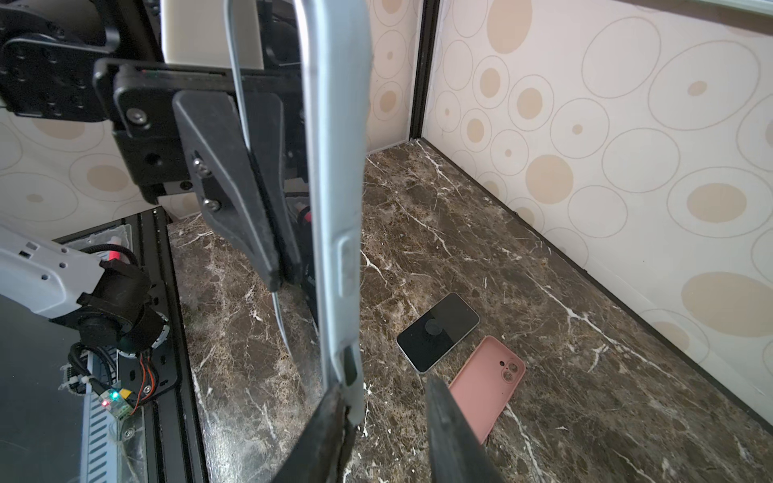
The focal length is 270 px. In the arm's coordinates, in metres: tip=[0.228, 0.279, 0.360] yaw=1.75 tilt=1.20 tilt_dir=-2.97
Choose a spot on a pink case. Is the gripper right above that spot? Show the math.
Pink case: at (486, 389)
Going straight down, the gripper lands at: (372, 470)
Error right in the image ~ 0.174 m
Error up in the image ~ 0.090 m
Image right, in the arm's axes = (cos(yaw), sin(yaw)) = (cos(1.75), sin(1.75)) = (-0.178, 0.984)
Image up, in the arm's axes = (-sin(yaw), cos(yaw)) = (-0.984, -0.178)
Move = error right * image right + error up * image up = 0.174 * (-0.178, 0.984) + 0.090 * (-0.984, -0.178) = (-0.120, 0.155) m
New position = tip + move = (0.228, 0.279) + (-0.120, 0.155) = (0.108, 0.434) m
Distance to move = sqrt((-0.120)**2 + 0.155**2) = 0.196 m
Lined up (within 0.02 m)? 0.196 >= 0.02, so no
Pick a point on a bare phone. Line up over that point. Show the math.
Bare phone: at (436, 333)
Going straight down, the gripper lands at: (372, 470)
Error right in the image ~ 0.104 m
Error up in the image ~ 0.171 m
Image right, in the arm's axes = (cos(yaw), sin(yaw)) = (cos(1.75), sin(1.75)) = (-0.178, 0.984)
Image up, in the arm's axes = (-sin(yaw), cos(yaw)) = (-0.984, -0.178)
Move = error right * image right + error up * image up = 0.104 * (-0.178, 0.984) + 0.171 * (-0.984, -0.178) = (-0.187, 0.072) m
New position = tip + move = (0.228, 0.279) + (-0.187, 0.072) = (0.041, 0.351) m
Distance to move = sqrt((-0.187)**2 + 0.072**2) = 0.200 m
Lined up before the move (within 0.02 m)? 0.200 >= 0.02, so no
